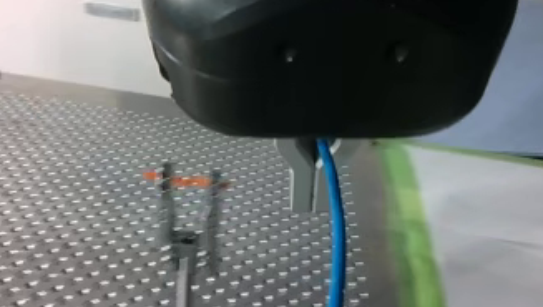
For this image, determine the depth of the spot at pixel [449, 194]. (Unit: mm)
595
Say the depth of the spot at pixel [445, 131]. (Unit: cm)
75.9
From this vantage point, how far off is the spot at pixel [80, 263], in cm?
41.1
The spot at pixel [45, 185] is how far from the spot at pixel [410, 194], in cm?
39.1
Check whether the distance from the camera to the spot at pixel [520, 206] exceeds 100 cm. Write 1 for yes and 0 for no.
0
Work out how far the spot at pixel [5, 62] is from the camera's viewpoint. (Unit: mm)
1190
